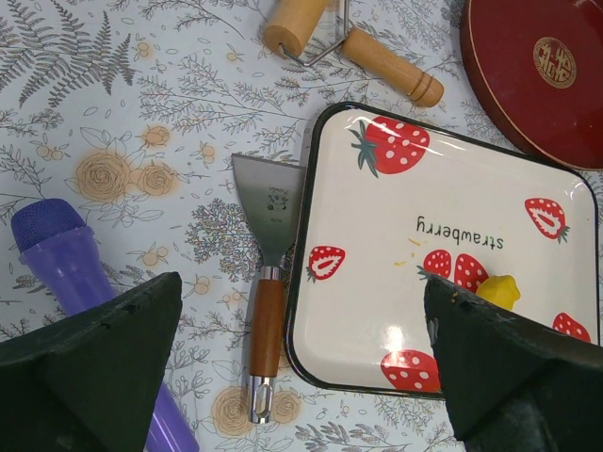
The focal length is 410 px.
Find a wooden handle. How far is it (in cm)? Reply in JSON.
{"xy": [366, 51], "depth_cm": 39.9}
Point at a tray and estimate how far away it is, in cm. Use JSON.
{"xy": [451, 192], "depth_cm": 42.7}
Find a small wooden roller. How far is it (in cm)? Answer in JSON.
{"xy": [429, 91], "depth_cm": 41.3}
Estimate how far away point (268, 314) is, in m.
0.328
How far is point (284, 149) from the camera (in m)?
0.379
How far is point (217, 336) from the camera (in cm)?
33.3
